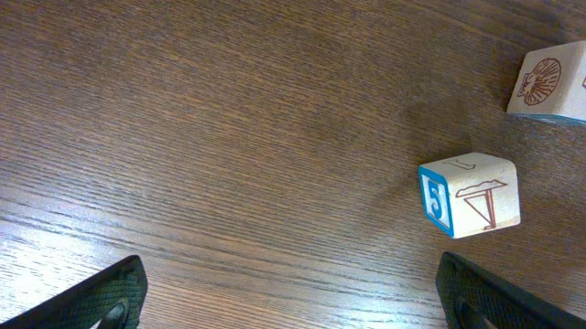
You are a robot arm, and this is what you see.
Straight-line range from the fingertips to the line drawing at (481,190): 3.6 in.
